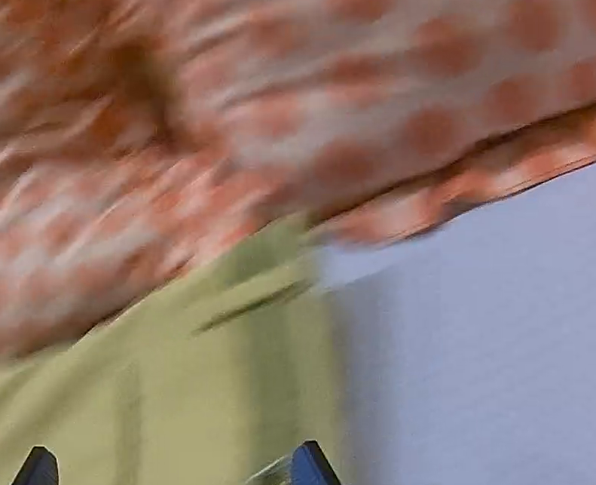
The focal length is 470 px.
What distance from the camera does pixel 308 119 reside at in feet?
0.708

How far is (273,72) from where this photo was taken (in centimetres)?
21.2

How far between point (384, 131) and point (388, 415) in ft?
0.406

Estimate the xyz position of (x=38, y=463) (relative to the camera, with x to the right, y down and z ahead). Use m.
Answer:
(-0.059, 0.051, 0.087)

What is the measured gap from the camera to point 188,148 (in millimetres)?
337

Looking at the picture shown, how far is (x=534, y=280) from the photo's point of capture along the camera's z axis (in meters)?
0.170

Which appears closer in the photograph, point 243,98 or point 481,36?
point 481,36

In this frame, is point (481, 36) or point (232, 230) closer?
point (481, 36)

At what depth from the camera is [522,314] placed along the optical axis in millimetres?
163

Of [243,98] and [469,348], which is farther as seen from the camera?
[243,98]

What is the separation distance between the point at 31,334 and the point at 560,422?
0.333 meters

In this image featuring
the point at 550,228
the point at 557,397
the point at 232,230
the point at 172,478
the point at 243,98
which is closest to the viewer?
the point at 557,397

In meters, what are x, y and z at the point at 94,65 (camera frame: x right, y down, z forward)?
(-0.154, -0.151, 0.335)

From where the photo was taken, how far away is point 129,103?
36.5 centimetres

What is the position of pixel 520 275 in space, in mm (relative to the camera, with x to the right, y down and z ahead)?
(92, 9, 175)

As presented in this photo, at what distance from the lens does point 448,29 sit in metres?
0.180

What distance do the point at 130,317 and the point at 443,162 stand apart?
0.567 ft

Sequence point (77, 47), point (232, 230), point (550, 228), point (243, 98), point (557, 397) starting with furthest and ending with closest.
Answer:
point (77, 47) > point (232, 230) > point (243, 98) > point (550, 228) > point (557, 397)

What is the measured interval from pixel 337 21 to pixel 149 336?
16.7 centimetres

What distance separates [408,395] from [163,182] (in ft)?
0.763

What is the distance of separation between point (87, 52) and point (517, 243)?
1.071 ft

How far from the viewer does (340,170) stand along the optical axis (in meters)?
0.227

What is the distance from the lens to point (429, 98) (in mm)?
201
